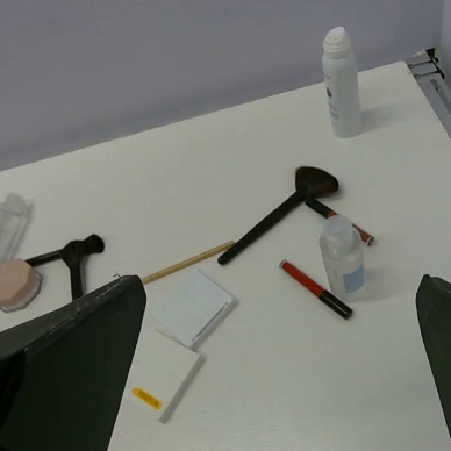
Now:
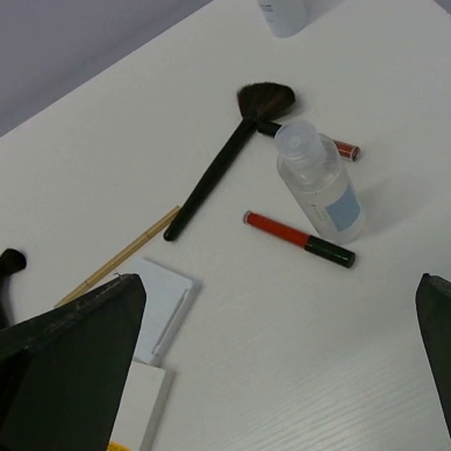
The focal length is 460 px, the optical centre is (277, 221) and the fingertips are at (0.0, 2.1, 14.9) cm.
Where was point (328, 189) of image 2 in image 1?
[348, 264]
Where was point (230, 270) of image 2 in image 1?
[261, 298]
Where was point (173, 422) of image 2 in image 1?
[196, 392]
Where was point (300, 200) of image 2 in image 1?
[327, 265]
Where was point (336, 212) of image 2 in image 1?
[348, 279]
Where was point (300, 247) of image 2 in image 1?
[316, 295]
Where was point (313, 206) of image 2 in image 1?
[335, 271]
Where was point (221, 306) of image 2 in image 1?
[249, 321]
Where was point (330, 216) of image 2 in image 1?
[344, 281]
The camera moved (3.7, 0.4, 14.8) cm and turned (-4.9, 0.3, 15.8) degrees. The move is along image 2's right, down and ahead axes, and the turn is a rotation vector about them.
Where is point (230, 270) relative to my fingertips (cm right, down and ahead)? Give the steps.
Match in image 1: (261, 298)
Lens distortion: small
Corrected for the turn = (261, 298) rotated by (4.9, -0.3, -15.8) degrees = (275, 260)
Shift in x = 275 - 230 = 45 px
Pixels from centre = 275 - 277 = -2 px
Depth = (focal length * move right - pixels from centre * move ahead) / shift = (460 * 3.7 - (-2) * 14.8) / 45 = (1702 - (-29.6)) / 45 = 1731.6 / 45 = 38.5 cm
Right of the camera = (x - centre x) * depth / focal length = (230 - 277) * 38.5 / 460 = -3.9 cm
Down from the camera = (y - centre y) * depth / focal length = (270 - 221) * 38.5 / 460 = 4.1 cm
Offset = (right, down, depth) - fingertips = (-3.9, 4.1, 38.5) - (0.0, 2.1, 14.9) = (-3.9, 2.0, 23.6) cm
Would the fingertips close on that exact spot? no
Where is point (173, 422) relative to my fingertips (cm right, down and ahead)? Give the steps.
Match in image 1: (196, 392)
Lens distortion: small
Corrected for the turn = (196, 392) rotated by (4.9, -0.3, -15.8) degrees = (239, 364)
Shift in x = 239 - 173 = 66 px
Pixels from centre = 239 - 277 = -38 px
Depth = (focal length * move right - pixels from centre * move ahead) / shift = (460 * 3.7 - (-38) * 14.8) / 66 = (1702 - (-562.4)) / 66 = 2264.4 / 66 = 34.3 cm
Right of the camera: about -7.8 cm
Down from the camera: about 15.1 cm
Offset = (right, down, depth) - fingertips = (-7.8, 15.1, 34.3) - (0.0, 2.1, 14.9) = (-7.8, 13.0, 19.4) cm
Would the fingertips close on that exact spot? no
